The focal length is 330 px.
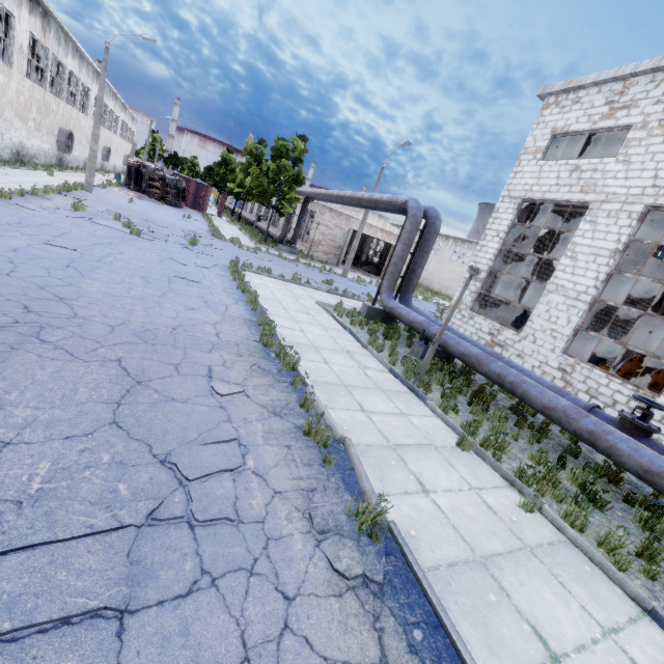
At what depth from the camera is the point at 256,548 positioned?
3.16m

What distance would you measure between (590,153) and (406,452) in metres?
18.1

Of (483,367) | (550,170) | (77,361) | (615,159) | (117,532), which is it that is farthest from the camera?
(550,170)

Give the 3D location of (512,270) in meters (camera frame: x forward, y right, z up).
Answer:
(16.64, 9.02, 3.09)

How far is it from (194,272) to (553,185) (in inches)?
554

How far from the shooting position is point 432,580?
11.4ft

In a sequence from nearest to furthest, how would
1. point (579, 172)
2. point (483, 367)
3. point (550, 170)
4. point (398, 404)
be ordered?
point (398, 404)
point (483, 367)
point (579, 172)
point (550, 170)

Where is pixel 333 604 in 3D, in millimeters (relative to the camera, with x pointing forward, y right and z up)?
(2922, 14, -2397)

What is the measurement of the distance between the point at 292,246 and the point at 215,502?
3344 centimetres

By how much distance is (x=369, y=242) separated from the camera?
131ft

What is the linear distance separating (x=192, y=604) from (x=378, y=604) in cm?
163

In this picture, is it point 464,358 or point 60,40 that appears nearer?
point 464,358

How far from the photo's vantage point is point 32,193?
14930 mm

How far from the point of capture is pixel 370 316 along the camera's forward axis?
14703mm

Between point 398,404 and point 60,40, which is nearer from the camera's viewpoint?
point 398,404

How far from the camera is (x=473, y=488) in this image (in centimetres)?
532

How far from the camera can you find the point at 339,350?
945 cm

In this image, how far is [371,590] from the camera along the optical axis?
316 cm

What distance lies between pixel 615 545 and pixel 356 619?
464 cm

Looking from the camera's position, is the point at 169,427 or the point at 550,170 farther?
the point at 550,170

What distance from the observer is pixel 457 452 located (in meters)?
6.22

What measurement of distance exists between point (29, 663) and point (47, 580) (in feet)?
1.57

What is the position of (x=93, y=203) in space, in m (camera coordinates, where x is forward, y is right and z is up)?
(18.50, -13.27, 7.14)
